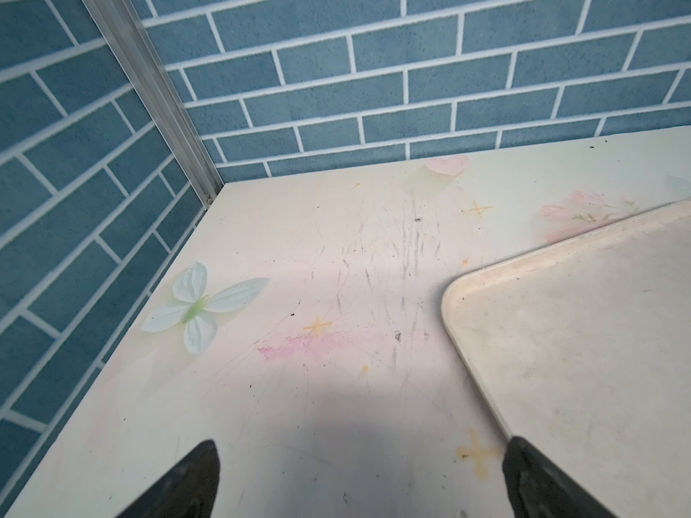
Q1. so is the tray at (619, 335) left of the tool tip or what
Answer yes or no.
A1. no

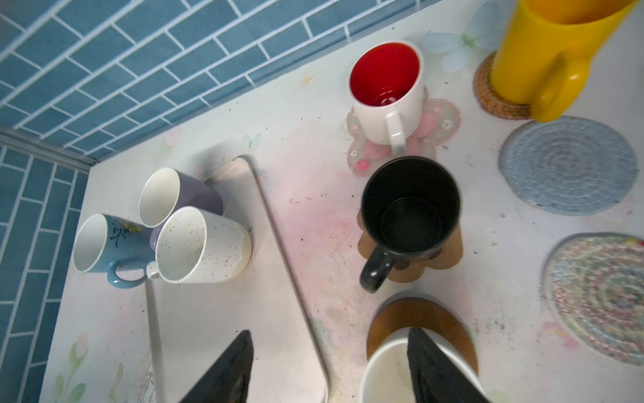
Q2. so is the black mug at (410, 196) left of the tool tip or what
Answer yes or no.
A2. no

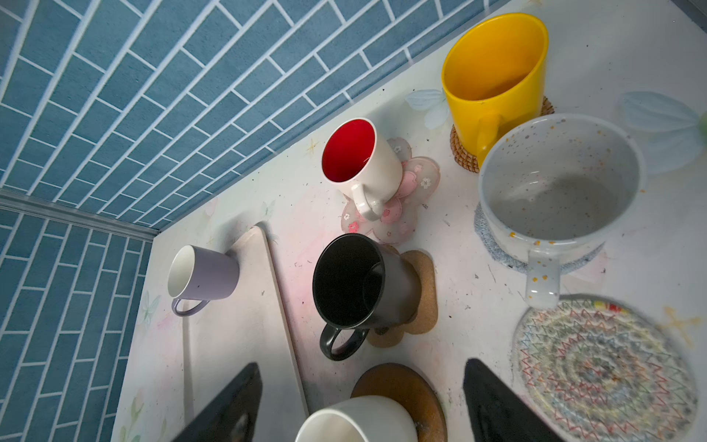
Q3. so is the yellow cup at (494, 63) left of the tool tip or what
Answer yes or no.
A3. no

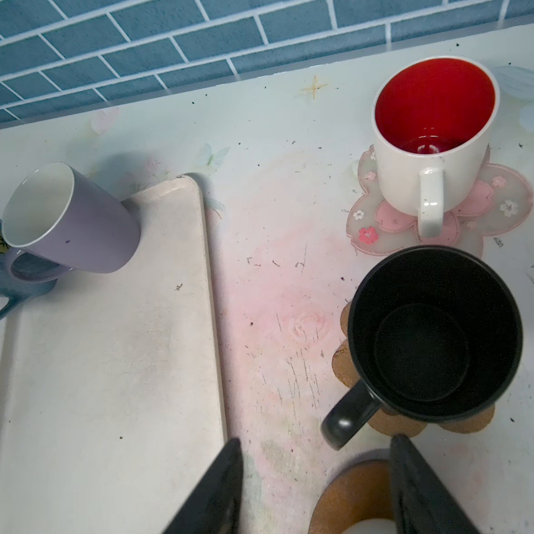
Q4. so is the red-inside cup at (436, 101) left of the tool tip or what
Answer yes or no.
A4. no

